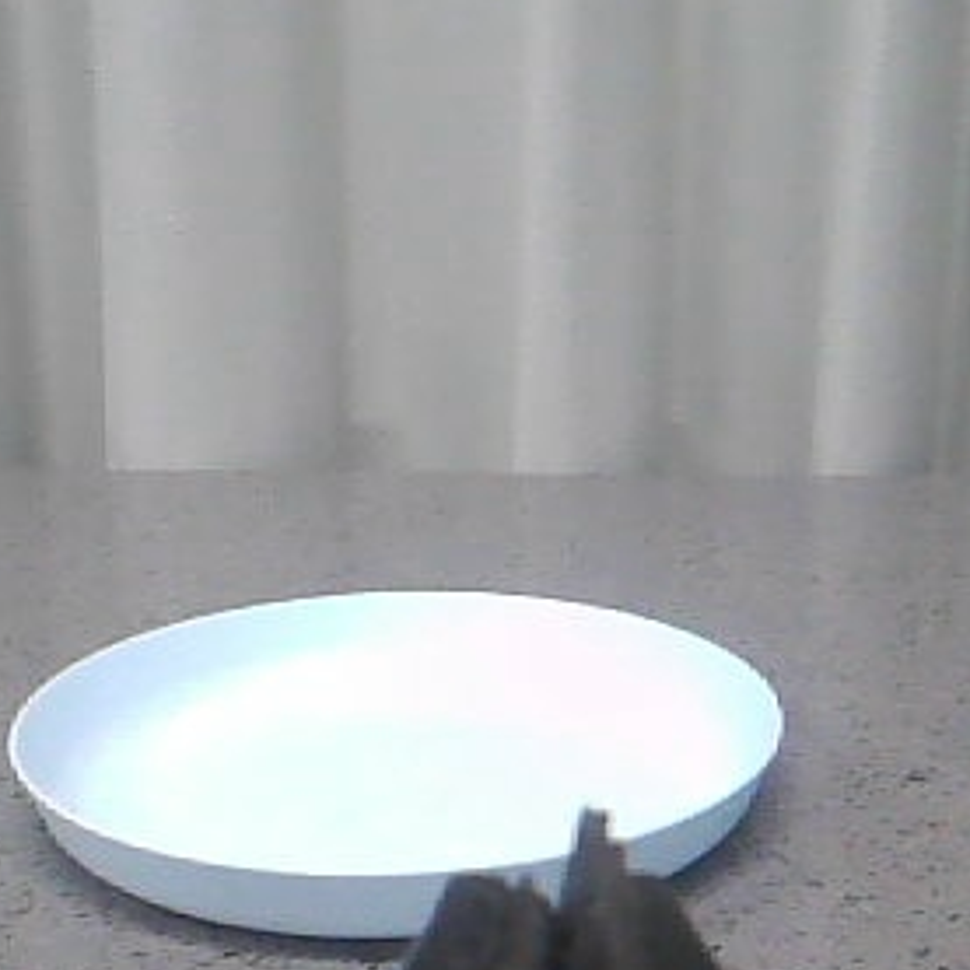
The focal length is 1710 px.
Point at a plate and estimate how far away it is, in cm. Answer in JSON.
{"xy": [285, 768], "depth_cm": 43.2}
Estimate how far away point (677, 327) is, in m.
0.746
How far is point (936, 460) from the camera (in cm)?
76.1
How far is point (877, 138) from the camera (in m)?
0.707
